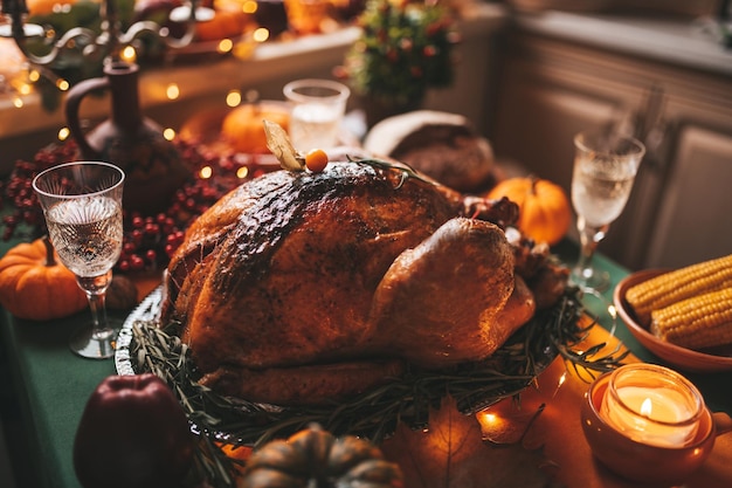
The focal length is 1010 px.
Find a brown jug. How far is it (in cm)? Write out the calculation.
Pixel: (129, 141)
Opposite edges: (92, 78), (167, 206)
Apparent size = √((167 - 92)² + (206 - 78)²) = 148 px
Physical size ≈ 16.1 cm
Depth = focal length · physical size / apparent size = 1010 · 16.1 / 148 = 109.9 cm
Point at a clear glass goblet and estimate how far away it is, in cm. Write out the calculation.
Pixel: (87, 239)
Opposite edges: (77, 162), (101, 358)
Apparent size = √((101 - 77)² + (358 - 162)²) = 197 px
Physical size ≈ 17.7 cm
Depth = focal length · physical size / apparent size = 1010 · 17.7 / 197 = 90.7 cm
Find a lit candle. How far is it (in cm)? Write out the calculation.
Pixel: (653, 405)
Opposite edges: (607, 389), (698, 421)
Apparent size = √((698 - 607)² + (421 - 389)²) = 96 px
Physical size ≈ 7.8 cm
Depth = focal length · physical size / apparent size = 1010 · 7.8 / 96 = 82.1 cm
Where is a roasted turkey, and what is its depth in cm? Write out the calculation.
Pixel: (345, 283)
Opposite edges: (166, 301), (559, 273)
Apparent size = √((559 - 166)² + (301 - 273)²) = 394 px
Physical size ≈ 33.1 cm
Depth = focal length · physical size / apparent size = 1010 · 33.1 / 394 = 84.9 cm
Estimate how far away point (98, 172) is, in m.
0.955
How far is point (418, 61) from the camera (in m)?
1.506
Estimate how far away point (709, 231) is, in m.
1.653
